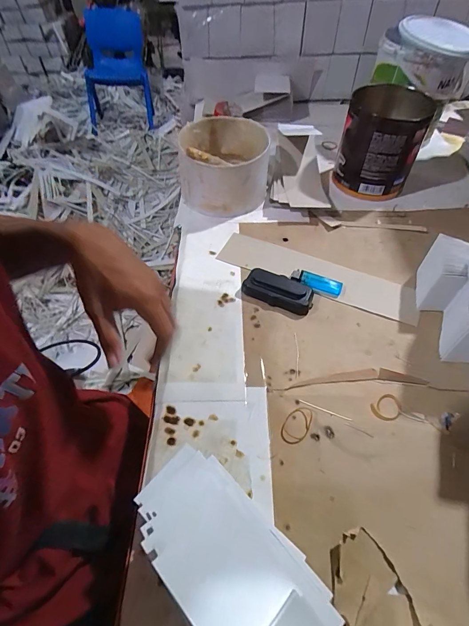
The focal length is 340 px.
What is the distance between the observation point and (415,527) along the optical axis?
34.4 centimetres

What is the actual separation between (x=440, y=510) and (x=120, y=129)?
2.303 m

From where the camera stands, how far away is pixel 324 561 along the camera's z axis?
0.328m

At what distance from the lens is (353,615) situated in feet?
0.985

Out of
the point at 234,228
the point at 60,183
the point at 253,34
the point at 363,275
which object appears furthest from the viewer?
the point at 60,183

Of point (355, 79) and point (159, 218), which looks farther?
point (159, 218)

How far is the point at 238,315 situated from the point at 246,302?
1.20 inches

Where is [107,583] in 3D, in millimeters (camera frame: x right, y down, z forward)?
(-141, 299, 374)

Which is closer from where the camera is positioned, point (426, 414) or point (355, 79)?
point (426, 414)

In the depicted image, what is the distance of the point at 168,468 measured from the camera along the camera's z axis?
0.368 metres

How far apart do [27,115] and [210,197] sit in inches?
67.00

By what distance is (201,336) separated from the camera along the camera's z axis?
48.4cm

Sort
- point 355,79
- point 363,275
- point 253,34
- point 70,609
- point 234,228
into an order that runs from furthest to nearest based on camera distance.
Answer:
point 355,79 > point 253,34 > point 234,228 > point 363,275 > point 70,609

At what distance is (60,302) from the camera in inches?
54.65

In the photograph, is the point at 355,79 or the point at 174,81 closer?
the point at 355,79

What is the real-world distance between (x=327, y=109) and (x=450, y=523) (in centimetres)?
98.5

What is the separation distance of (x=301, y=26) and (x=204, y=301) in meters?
0.802

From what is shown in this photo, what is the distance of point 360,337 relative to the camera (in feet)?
1.599

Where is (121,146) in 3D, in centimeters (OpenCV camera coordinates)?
(-62.3, -91.3, 185.3)

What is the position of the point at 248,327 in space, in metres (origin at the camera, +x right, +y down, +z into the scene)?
(0.020, 0.021, 0.492)

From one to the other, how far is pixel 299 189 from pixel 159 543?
2.016 ft

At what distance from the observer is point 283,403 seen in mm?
425

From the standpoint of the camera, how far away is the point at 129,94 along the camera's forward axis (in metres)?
2.390
